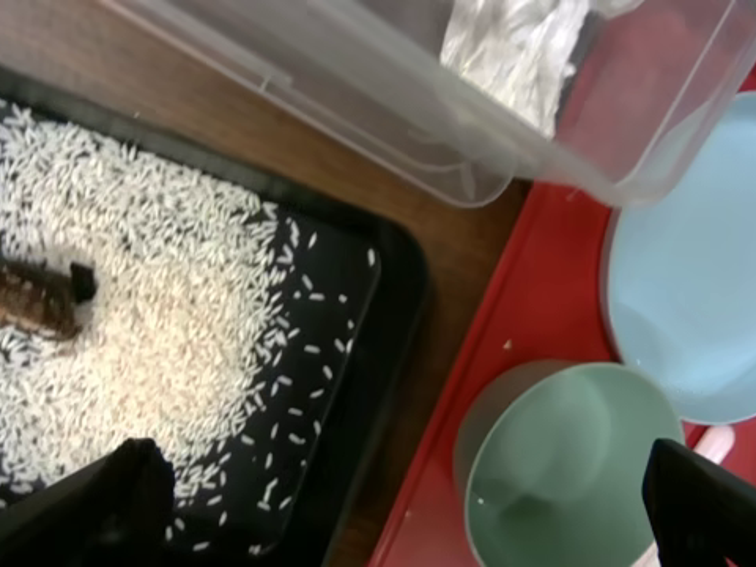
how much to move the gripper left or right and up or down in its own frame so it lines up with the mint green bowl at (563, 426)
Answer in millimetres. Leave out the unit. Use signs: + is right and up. [86, -123]
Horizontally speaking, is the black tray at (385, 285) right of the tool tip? nope
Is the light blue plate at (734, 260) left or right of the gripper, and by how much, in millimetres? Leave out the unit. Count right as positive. 193
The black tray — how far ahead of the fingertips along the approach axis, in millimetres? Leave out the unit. 142
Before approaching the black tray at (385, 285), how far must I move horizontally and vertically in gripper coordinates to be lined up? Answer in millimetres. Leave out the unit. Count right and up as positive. [-10, -33]
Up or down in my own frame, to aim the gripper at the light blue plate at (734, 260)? down
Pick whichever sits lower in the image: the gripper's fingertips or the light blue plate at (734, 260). the gripper's fingertips
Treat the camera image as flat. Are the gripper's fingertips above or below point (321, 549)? above
